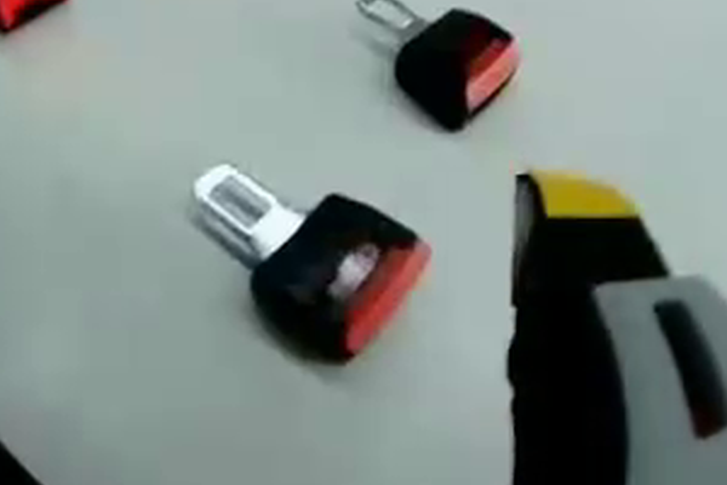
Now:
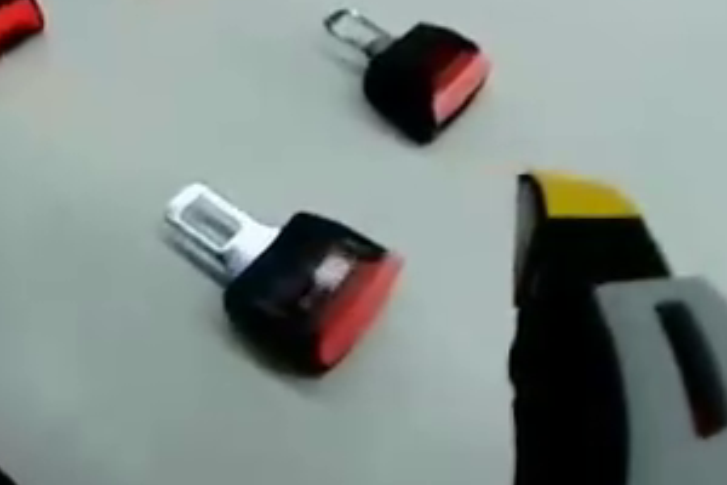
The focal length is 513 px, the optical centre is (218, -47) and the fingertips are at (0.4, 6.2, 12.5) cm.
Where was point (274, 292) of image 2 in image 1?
[302, 277]
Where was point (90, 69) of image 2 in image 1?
[118, 42]
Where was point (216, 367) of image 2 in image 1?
[238, 353]
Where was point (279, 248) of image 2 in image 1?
[308, 233]
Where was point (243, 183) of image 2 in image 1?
[271, 165]
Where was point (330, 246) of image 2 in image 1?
[361, 231]
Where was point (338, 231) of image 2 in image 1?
[369, 216]
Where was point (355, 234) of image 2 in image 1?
[387, 219]
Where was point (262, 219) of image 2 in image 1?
[289, 204]
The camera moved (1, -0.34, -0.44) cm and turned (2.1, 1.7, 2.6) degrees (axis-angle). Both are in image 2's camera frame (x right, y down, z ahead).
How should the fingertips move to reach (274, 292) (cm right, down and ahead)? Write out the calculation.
In image 1: (302, 277)
Lens distortion: too large to triangulate
Depth: about 13.5 cm
Right of the camera: about 1.8 cm
Down from the camera: about 10.6 cm
From the fingertips = (right, down, depth) - fingertips = (1.8, 10.6, 13.5) - (0.4, 6.2, 12.5) = (1.4, 4.4, 1.0) cm
Between the fingers? no
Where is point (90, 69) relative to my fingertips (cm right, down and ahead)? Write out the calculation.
In image 1: (118, 42)
Lens distortion: too large to triangulate
Depth: about 26.8 cm
Right of the camera: about -6.9 cm
Down from the camera: about 6.3 cm
From the fingertips = (right, down, depth) - fingertips = (-6.9, 6.3, 26.8) - (0.4, 6.2, 12.5) = (-7.3, 0.1, 14.3) cm
Between the fingers? no
